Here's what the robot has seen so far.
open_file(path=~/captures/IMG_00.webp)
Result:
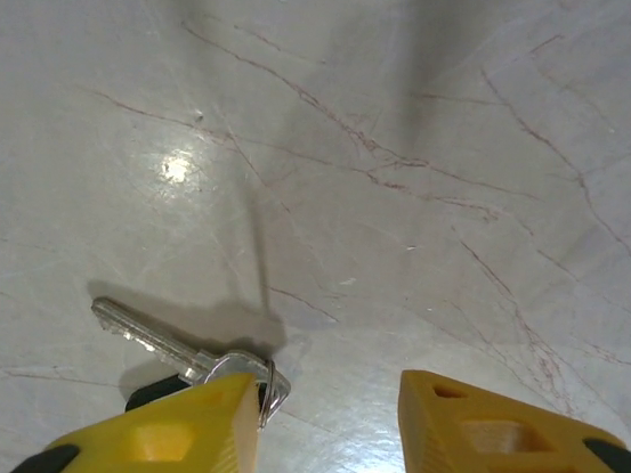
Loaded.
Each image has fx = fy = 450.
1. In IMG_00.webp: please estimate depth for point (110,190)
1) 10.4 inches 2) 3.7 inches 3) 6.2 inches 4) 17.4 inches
2
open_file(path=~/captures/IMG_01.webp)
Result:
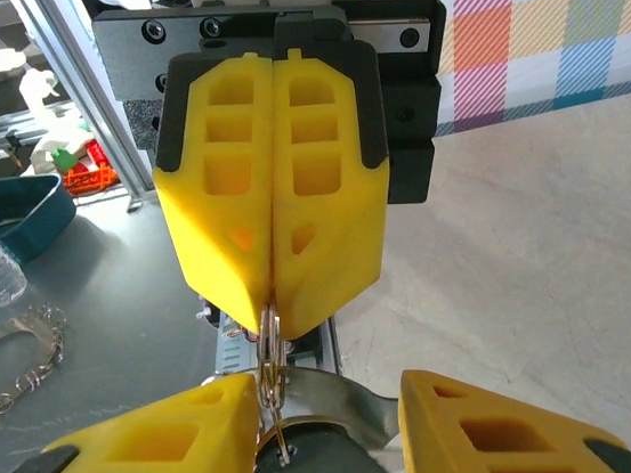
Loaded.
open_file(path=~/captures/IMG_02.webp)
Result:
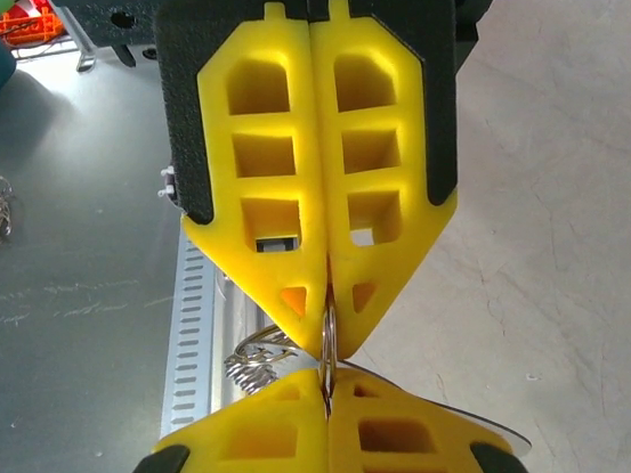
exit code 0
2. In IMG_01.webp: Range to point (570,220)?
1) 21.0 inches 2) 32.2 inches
1
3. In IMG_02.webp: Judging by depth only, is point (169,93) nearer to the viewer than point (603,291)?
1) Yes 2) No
1
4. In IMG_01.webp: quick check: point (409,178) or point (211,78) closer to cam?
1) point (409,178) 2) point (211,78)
2
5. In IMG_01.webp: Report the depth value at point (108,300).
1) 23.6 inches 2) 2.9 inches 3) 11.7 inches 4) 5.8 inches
1
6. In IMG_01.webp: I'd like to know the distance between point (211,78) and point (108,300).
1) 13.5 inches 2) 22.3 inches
2
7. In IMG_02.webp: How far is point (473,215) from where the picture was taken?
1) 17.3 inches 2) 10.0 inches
1
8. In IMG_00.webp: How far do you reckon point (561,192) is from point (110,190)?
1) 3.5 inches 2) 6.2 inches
1
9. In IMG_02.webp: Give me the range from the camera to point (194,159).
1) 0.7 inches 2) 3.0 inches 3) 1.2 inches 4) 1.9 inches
2
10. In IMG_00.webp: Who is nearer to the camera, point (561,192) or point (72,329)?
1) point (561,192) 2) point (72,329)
1
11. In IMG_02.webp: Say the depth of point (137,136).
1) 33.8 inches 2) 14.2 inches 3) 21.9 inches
3
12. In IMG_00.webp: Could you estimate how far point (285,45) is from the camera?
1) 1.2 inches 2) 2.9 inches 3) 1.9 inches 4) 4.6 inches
2
